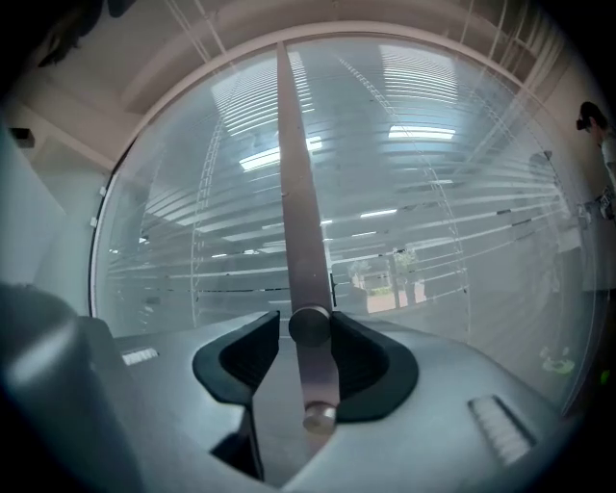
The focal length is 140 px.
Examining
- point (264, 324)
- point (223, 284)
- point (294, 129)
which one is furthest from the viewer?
point (223, 284)

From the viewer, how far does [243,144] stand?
22.0 centimetres

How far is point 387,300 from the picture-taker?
14.3 centimetres

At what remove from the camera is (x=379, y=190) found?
16.3 cm

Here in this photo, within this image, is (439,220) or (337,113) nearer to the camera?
(439,220)

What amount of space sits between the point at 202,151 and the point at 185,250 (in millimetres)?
212

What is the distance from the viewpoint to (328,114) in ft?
0.66

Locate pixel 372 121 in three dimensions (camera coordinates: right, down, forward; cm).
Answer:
(10.5, -19.7, 18.5)

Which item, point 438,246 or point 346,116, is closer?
point 438,246

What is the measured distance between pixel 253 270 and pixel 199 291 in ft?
0.34

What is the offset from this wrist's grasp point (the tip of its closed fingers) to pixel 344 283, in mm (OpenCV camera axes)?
(48, -7, 48)

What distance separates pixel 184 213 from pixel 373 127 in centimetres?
35.5

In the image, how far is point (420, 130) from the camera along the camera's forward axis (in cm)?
17.6

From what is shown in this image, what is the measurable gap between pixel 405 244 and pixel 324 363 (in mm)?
146

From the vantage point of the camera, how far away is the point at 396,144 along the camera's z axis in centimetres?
17.2

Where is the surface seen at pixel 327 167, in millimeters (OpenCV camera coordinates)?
(27, -100, 179)

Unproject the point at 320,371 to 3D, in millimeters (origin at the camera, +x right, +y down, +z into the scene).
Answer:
(11, 106, 95)

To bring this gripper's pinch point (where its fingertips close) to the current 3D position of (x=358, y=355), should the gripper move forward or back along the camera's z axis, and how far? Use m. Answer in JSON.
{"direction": "back", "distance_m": 0.048}

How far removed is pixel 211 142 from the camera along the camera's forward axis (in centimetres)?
23.9

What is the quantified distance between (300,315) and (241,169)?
227mm

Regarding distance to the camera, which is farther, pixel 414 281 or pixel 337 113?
pixel 337 113

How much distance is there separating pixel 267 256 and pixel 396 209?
16.6cm

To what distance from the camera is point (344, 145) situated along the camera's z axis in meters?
0.18

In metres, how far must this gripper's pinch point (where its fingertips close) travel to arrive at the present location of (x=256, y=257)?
0.09

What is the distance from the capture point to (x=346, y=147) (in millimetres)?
181

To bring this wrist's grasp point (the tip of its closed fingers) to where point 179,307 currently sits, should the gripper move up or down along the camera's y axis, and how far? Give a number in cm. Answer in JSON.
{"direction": "down", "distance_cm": 5.4}

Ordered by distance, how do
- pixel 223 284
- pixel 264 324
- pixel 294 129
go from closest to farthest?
pixel 264 324, pixel 294 129, pixel 223 284
